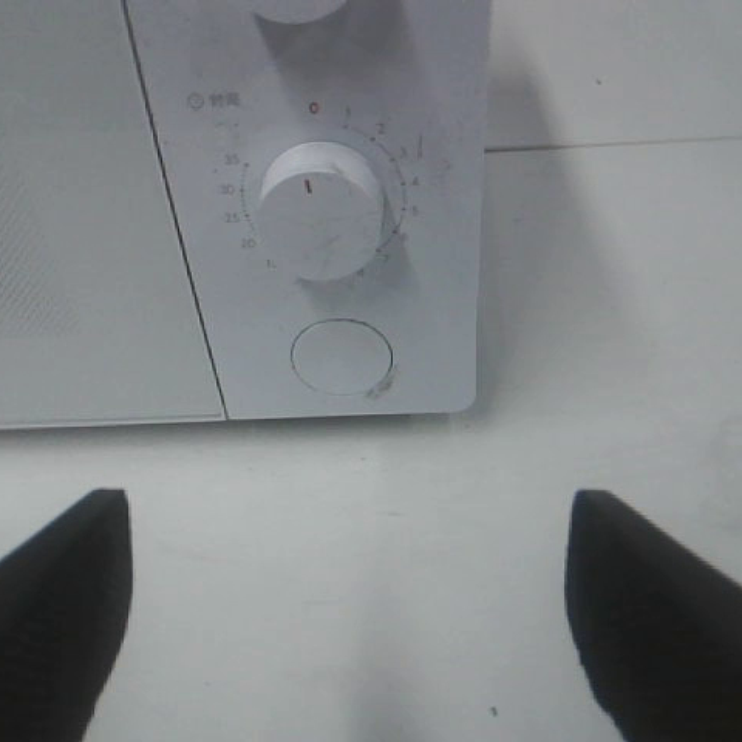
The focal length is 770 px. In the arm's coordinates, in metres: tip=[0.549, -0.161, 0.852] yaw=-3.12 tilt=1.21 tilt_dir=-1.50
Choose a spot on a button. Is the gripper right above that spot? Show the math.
Button: pixel (340, 357)
Going straight down, the gripper lands: below the image
Error right in the image ≈ -0.011 m
Error up in the image ≈ 0.127 m
Image right, in the arm's axes = (cos(yaw), sin(yaw)) = (cos(-3.12), sin(-3.12)) = (-1.000, -0.022)
Image up, in the arm's axes = (-sin(yaw), cos(yaw)) = (0.022, -1.000)
Move = error right × image right + error up × image up = -0.011 × (-1.000, -0.022) + 0.127 × (0.022, -1.000) = (0.014, -0.127) m
Goal = tip + move = (0.549, -0.161) + (0.014, -0.127) = (0.563, -0.288) m
Length of the move = √(0.014² + (-0.127)²) = 0.128 m
Lined up (within 0.02 m)? 0.128 ≥ 0.02, so no
